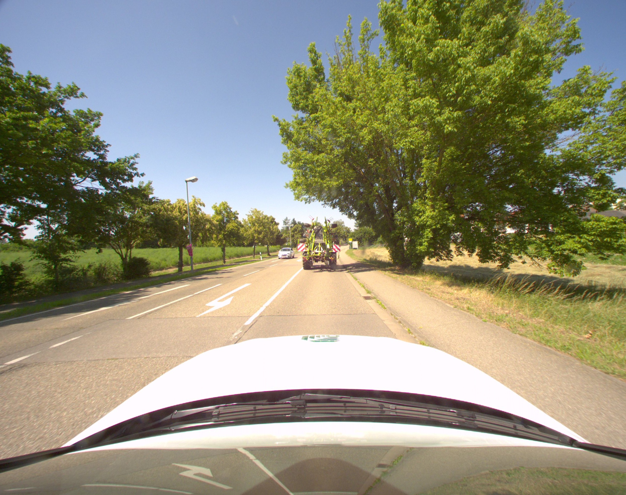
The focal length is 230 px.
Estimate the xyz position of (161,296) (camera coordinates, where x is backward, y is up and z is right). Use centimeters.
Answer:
(-789, -167, -524)

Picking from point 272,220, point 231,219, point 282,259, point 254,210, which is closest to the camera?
point 282,259

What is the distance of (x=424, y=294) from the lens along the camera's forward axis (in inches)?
263

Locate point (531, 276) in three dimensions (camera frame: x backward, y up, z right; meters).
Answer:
(-17.76, -2.25, 16.25)

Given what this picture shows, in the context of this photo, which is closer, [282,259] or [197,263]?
[282,259]

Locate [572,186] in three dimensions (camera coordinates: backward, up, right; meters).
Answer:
(-8.54, 2.15, 9.32)

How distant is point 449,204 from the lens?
9616 millimetres

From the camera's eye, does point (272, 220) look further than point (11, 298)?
Yes

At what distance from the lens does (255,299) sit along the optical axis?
6.93 meters

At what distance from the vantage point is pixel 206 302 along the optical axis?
6.76 m

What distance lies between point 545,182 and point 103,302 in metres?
15.2

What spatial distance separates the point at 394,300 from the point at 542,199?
786 centimetres

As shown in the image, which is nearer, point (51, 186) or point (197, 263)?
point (51, 186)

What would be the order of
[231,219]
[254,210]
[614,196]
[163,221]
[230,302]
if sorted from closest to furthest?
[230,302] < [614,196] < [163,221] < [231,219] < [254,210]

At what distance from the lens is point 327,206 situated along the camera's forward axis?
1583cm

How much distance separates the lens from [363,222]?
18.0 meters

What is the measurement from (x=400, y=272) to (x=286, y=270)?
24.4 ft

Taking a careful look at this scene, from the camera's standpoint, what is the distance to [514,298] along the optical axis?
593 centimetres

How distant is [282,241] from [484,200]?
45517 mm

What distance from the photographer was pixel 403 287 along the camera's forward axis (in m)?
7.82

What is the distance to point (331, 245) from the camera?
49.5ft

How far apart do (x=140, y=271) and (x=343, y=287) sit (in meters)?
16.7

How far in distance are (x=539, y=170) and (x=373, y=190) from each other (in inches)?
240
